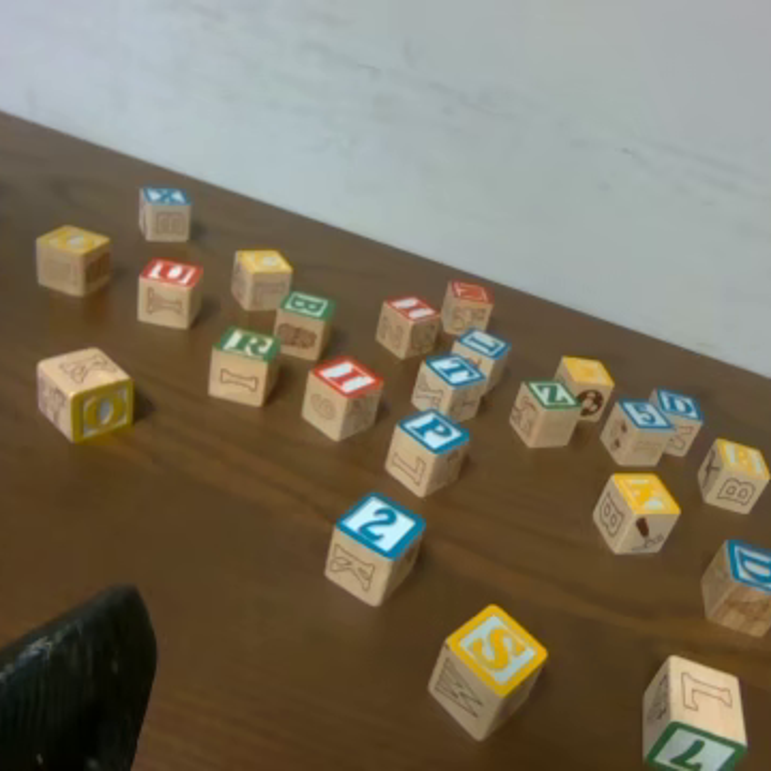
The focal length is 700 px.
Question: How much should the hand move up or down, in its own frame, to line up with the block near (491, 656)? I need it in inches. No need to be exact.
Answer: For the arm to point straight at the block near (491, 656), its up/down shift in the gripper's frame is 5 inches down.

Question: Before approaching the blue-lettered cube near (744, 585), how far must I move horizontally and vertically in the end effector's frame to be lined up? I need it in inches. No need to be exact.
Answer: Move the gripper 5 inches right and 6 inches down.

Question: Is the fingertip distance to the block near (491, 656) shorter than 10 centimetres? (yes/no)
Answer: no

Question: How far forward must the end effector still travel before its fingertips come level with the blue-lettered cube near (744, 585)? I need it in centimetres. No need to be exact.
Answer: Approx. 19 centimetres.

